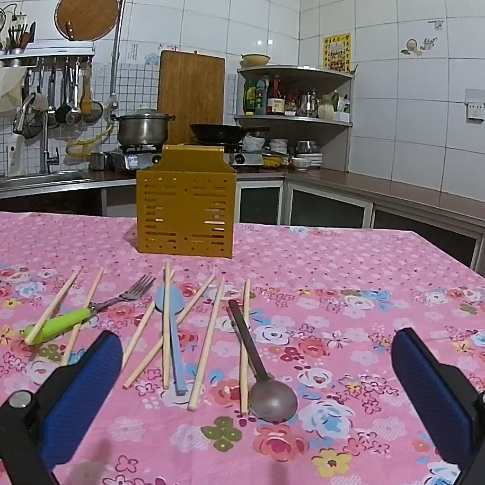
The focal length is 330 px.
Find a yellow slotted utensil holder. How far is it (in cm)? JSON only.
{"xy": [185, 213], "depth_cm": 48.3}
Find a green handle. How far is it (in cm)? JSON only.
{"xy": [71, 318], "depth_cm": 27.8}
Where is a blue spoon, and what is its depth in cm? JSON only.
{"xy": [172, 327], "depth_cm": 29.5}
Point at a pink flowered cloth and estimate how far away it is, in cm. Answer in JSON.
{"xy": [360, 311], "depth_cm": 35.9}
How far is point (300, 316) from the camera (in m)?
0.347
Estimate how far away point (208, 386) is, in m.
0.235
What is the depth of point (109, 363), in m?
0.095
